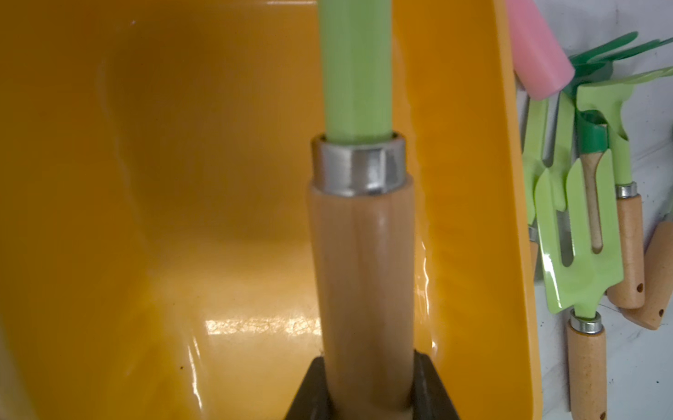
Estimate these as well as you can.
Estimate depth: the surface at (x=318, y=405).
[1] 7.4cm [2] 11.7cm

[1] 7.4cm

Estimate depth: the surface at (x=178, y=198).
[1] 9.8cm [2] 14.4cm

[2] 14.4cm

Estimate depth: the surface at (x=242, y=63).
[1] 14.0cm [2] 28.4cm

[1] 14.0cm

Estimate depth: the surface at (x=271, y=144).
[1] 58.9cm [2] 14.9cm [3] 29.6cm

[2] 14.9cm

Estimate depth: the surface at (x=645, y=15).
[1] 19.9cm [2] 11.3cm

[1] 19.9cm

